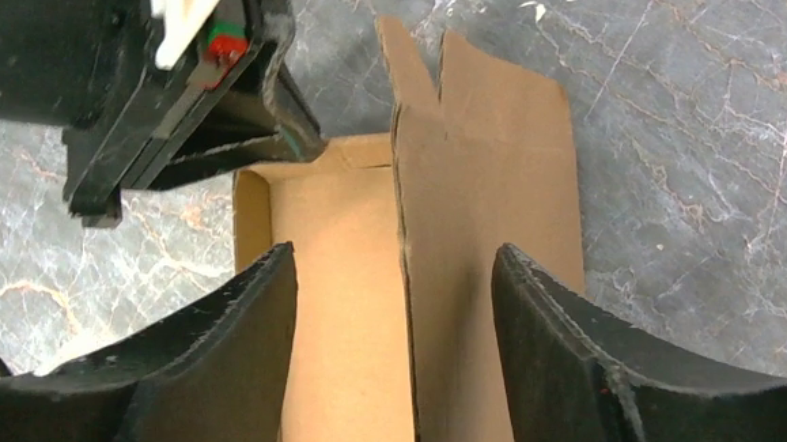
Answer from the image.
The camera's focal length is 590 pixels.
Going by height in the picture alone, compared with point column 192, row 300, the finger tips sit higher.
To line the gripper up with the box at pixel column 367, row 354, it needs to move 1.4 cm to the left.
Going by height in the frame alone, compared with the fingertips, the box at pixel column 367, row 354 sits lower.
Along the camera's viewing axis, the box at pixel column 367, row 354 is 28.5 cm out.
